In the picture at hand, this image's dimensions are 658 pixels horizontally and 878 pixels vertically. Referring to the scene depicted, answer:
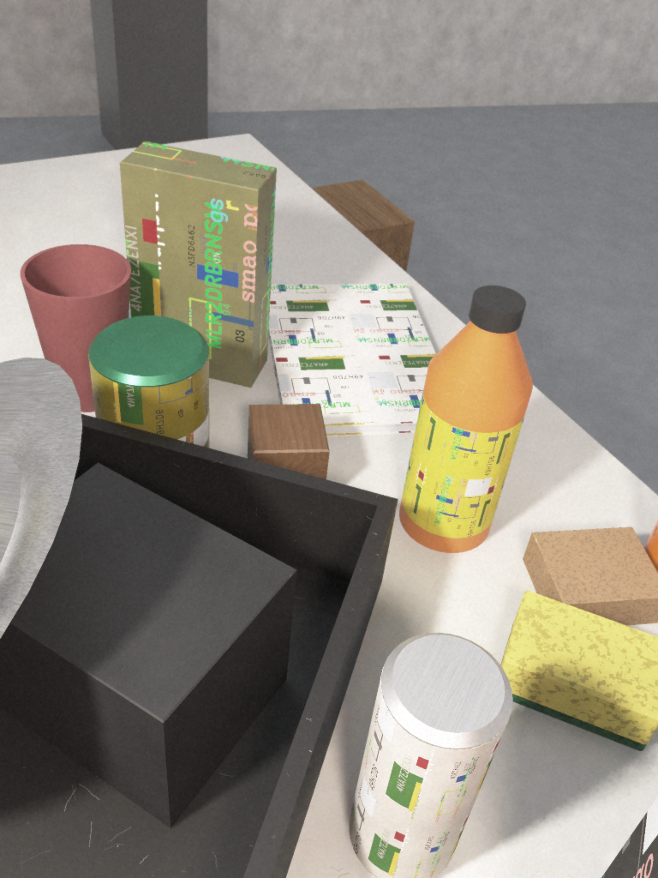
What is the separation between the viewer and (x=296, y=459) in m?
0.569

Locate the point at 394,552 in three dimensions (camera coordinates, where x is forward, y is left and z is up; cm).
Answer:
(57.2, -4.4, -7.5)

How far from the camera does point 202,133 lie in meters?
2.689

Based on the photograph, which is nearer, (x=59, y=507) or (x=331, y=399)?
(x=59, y=507)

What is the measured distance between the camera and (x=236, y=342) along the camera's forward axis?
66.7 centimetres

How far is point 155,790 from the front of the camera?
1.320ft

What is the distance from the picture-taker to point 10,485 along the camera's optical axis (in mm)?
401

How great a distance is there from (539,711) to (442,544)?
126 mm

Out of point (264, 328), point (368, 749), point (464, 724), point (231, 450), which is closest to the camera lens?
point (464, 724)

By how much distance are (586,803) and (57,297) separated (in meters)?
0.443

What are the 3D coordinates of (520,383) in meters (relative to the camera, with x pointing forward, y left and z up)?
(0.500, -0.111, 0.032)

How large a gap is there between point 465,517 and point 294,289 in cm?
32.6

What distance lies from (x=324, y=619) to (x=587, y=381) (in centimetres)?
156.5

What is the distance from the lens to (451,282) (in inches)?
87.93

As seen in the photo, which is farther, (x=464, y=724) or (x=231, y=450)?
(x=231, y=450)

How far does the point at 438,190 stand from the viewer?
2.648 meters

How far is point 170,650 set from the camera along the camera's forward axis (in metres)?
0.383

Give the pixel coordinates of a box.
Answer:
(146, 642)
